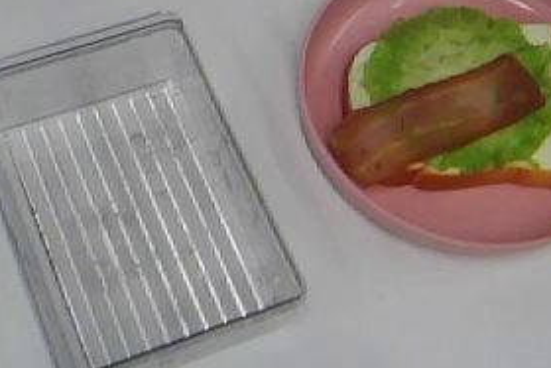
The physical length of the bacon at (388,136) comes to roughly 12.6 cm.
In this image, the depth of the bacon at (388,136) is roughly 55.2 cm.
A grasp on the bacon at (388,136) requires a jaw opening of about 3.9 cm.
